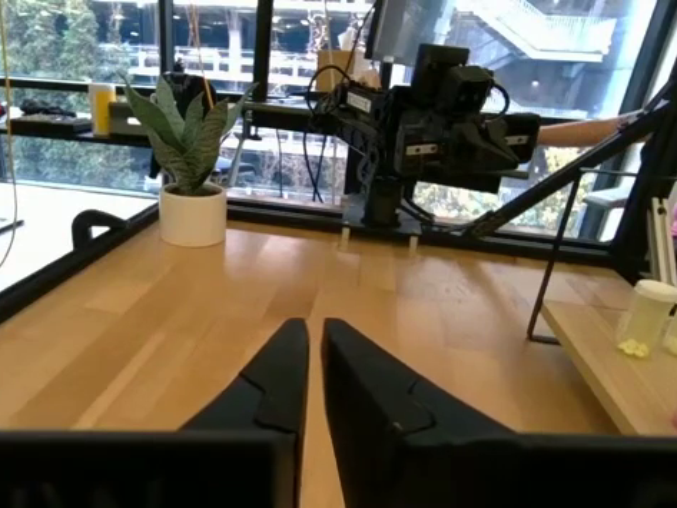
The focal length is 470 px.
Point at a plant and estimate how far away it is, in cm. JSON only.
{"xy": [186, 136], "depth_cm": 63.1}
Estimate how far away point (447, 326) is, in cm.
50.4
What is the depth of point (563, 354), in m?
0.466
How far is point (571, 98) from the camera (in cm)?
293.8
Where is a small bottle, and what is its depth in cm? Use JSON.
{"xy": [654, 299], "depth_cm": 35.8}
